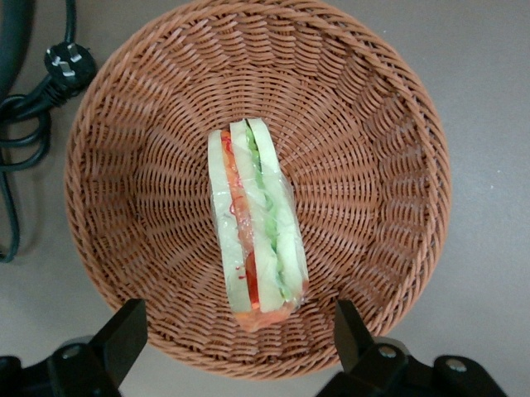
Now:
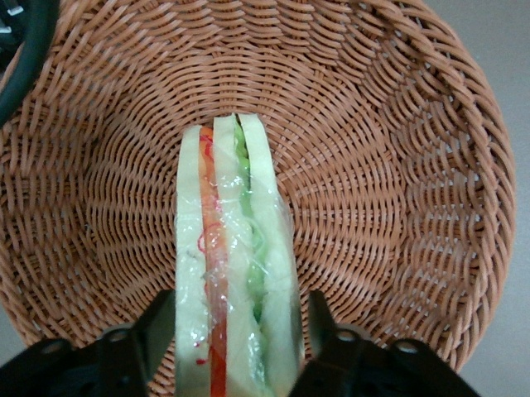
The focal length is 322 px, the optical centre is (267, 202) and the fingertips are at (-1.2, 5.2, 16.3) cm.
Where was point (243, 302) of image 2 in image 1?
[264, 239]
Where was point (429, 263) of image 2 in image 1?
[398, 217]
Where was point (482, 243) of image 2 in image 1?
[429, 196]
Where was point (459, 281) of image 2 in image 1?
[418, 226]
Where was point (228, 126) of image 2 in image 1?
[240, 128]
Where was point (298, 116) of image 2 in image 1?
[291, 116]
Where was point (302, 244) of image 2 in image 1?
[303, 212]
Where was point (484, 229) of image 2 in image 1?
[429, 185]
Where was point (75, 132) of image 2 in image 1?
[126, 144]
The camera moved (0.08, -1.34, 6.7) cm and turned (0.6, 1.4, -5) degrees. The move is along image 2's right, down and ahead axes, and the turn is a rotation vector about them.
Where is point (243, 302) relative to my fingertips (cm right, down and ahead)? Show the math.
In image 1: (264, 239)
Lens distortion: small
With the camera's turn undone = (264, 239) rotated by (-0.6, -1.4, 5) degrees = (253, 242)
Parallax in y = 242 − 302 = -60 px
Pixels from centre = 242 − 202 = 40 px
Depth = (focal length × move down − pixels from centre × move ahead) / parallax = (322 × (-1.34) − 40 × 6.7) / (-60) = (-431.48 − 268) / (-60) = -699.48 / (-60) = 11.7 cm
Right of the camera = (x − centre x) × depth / focal length = (243 − 267) × 11.7 / 322 = -0.9 cm
Down from the camera = (y − centre y) × depth / focal length = (302 − 202) × 11.7 / 322 = 3.6 cm
Offset = (right, down, depth) − fingertips = (-0.9, 3.6, 11.7) − (-1.2, 5.2, 16.3) = (0.3, -1.6, -4.6) cm
If I closed now, would that point be between the fingertips? no
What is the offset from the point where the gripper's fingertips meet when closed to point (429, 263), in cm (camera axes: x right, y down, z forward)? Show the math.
In image 1: (398, 217)
Lens distortion: small
With the camera's turn undone = (398, 217) rotated by (-0.6, -1.4, 5) degrees = (387, 231)
Parallax in x = 387 − 429 = -42 px
Pixels from centre = 387 − 267 = 120 px
Depth = (focal length × move right − pixels from centre × move ahead) / parallax = (322 × 0.08 − 120 × 6.7) / (-42) = (25.76 − 804) / (-42) = -778.24 / (-42) = 18.5 cm
Right of the camera = (x − centre x) × depth / focal length = (429 − 267) × 18.5 / 322 = 9.3 cm
Down from the camera = (y − centre y) × depth / focal length = (263 − 202) × 18.5 / 322 = 3.5 cm
Offset = (right, down, depth) − fingertips = (9.3, 3.5, 18.5) − (-1.2, 5.2, 16.3) = (10.5, -1.7, 2.2) cm
If I closed now, would that point be between the fingertips? no
